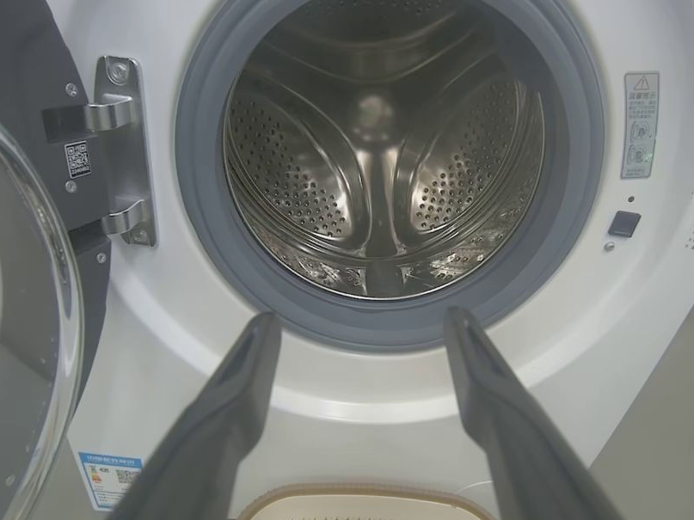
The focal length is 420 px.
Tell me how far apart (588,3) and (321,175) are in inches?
18.19

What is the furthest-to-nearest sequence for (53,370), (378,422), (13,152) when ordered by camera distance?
(378,422) > (53,370) > (13,152)

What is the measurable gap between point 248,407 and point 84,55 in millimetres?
311

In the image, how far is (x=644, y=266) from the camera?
362mm

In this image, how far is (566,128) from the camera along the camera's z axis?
32.0 cm

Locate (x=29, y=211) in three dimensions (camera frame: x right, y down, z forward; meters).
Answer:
(-0.128, -0.019, 0.176)

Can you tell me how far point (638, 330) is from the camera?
0.383 m

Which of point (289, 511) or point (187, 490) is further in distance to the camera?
point (289, 511)

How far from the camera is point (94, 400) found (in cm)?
42.5

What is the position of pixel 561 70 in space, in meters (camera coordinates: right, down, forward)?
(0.154, -0.137, 0.297)

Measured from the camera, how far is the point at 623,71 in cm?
29.8

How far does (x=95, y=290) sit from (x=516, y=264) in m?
0.347

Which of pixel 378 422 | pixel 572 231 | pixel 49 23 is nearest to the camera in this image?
pixel 49 23

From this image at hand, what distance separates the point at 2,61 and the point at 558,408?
0.520 meters

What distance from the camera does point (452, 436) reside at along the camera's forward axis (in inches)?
17.69

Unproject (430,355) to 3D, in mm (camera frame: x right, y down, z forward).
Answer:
(85, 98, 424)

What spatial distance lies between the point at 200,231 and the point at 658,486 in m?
0.823

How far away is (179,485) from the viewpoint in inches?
2.66

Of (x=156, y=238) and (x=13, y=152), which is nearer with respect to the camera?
(x=13, y=152)

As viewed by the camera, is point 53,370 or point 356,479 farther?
point 356,479

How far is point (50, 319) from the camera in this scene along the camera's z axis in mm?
196

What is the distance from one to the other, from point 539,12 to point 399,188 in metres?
0.429

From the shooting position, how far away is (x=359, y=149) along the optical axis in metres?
0.678
